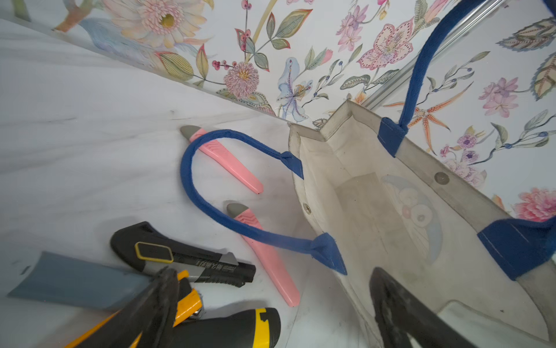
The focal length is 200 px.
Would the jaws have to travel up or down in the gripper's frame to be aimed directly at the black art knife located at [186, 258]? In the end effector's frame, the vertical direction toward the black art knife located at [186, 258] is down.
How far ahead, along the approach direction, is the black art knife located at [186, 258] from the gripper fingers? The black art knife located at [186, 258] is 7.8cm ahead.
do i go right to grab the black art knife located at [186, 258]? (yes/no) no
